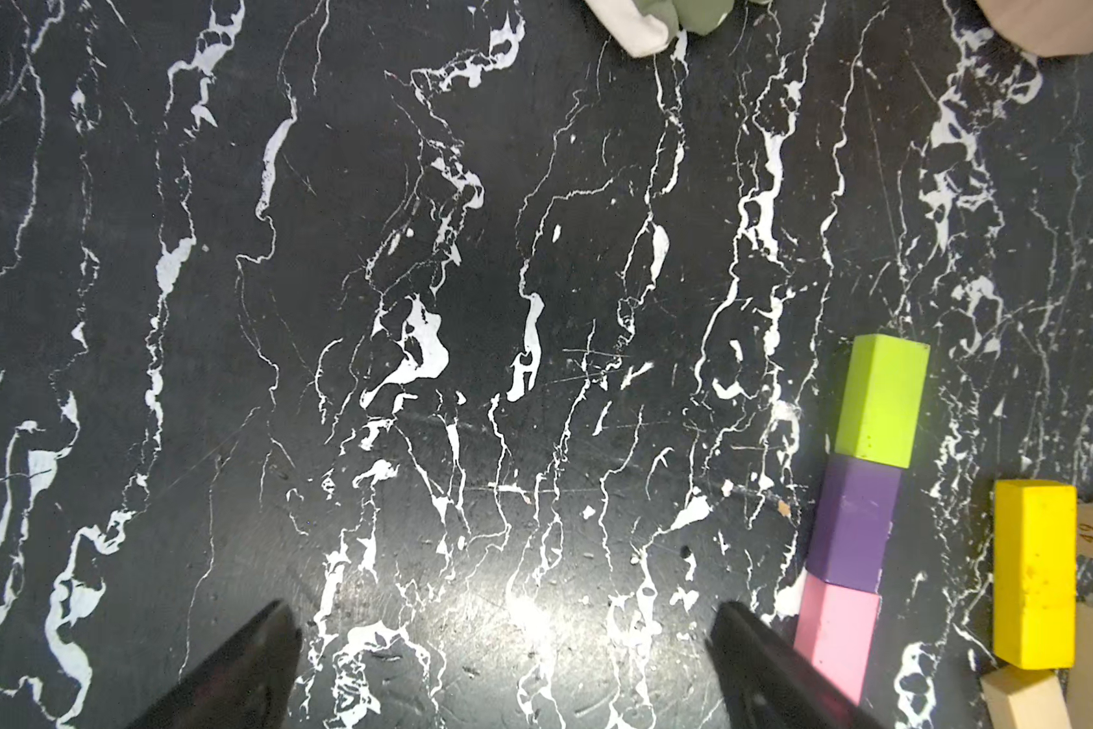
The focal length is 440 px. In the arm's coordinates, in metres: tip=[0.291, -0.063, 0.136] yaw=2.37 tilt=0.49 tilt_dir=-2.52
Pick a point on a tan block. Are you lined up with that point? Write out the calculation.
Tan block: at (1025, 702)
Spot straight below the gripper: (490, 492)
Gap right in the picture ≈ 0.276 m
Gap up in the picture ≈ -0.104 m
Picture right, in the arm's axes = (cos(yaw), sin(yaw)) = (cos(2.37), sin(2.37)) = (-0.717, 0.697)
Picture up, in the arm's axes = (-sin(yaw), cos(yaw)) = (-0.697, -0.717)
Move = gap right × picture right + gap up × picture up = 0.276 × (-0.717, 0.697) + (-0.104) × (-0.697, -0.717) = (-0.125, 0.267) m
Target = tip + move = (0.291, -0.063) + (-0.125, 0.267) = (0.166, 0.204) m
Distance to move = √((-0.125)² + 0.267²) = 0.295 m
Lined up (within 0.02 m)? 0.295 ≥ 0.02, so no
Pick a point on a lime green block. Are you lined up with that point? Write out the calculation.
Lime green block: at (886, 361)
Spot straight below the gripper: (490, 492)
Gap right in the picture ≈ 0.200 m
Gap up in the picture ≈ 0.061 m
Picture right, in the arm's axes = (cos(yaw), sin(yaw)) = (cos(2.37), sin(2.37)) = (-0.717, 0.697)
Picture up, in the arm's axes = (-sin(yaw), cos(yaw)) = (-0.697, -0.717)
Move = gap right × picture right + gap up × picture up = 0.200 × (-0.717, 0.697) + 0.061 × (-0.697, -0.717) = (-0.186, 0.096) m
Target = tip + move = (0.291, -0.063) + (-0.186, 0.096) = (0.105, 0.033) m
Distance to move = √((-0.186)² + 0.096²) = 0.209 m
Lined up (within 0.02 m)? 0.209 ≥ 0.02, so no
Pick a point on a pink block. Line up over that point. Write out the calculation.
Pink block: at (839, 612)
Spot straight below the gripper: (490, 492)
Gap right in the picture ≈ 0.175 m
Gap up in the picture ≈ -0.057 m
Picture right, in the arm's axes = (cos(yaw), sin(yaw)) = (cos(2.37), sin(2.37)) = (-0.717, 0.697)
Picture up, in the arm's axes = (-sin(yaw), cos(yaw)) = (-0.697, -0.717)
Move = gap right × picture right + gap up × picture up = 0.175 × (-0.717, 0.697) + (-0.057) × (-0.697, -0.717) = (-0.086, 0.163) m
Target = tip + move = (0.291, -0.063) + (-0.086, 0.163) = (0.205, 0.100) m
Distance to move = √((-0.086)² + 0.163²) = 0.184 m
Lined up before moving (within 0.02 m)? 0.184 ≥ 0.02, so no
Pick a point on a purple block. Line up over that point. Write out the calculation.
Purple block: at (860, 485)
Spot straight below the gripper: (490, 492)
Gap right in the picture ≈ 0.187 m
Gap up in the picture ≈ 0.003 m
Picture right, in the arm's axes = (cos(yaw), sin(yaw)) = (cos(2.37), sin(2.37)) = (-0.717, 0.697)
Picture up, in the arm's axes = (-sin(yaw), cos(yaw)) = (-0.697, -0.717)
Move = gap right × picture right + gap up × picture up = 0.187 × (-0.717, 0.697) + 0.003 × (-0.697, -0.717) = (-0.136, 0.128) m
Target = tip + move = (0.291, -0.063) + (-0.136, 0.128) = (0.155, 0.065) m
Distance to move = √((-0.136)² + 0.128²) = 0.187 m
Lined up before moving (within 0.02 m)? 0.187 ≥ 0.02, so no
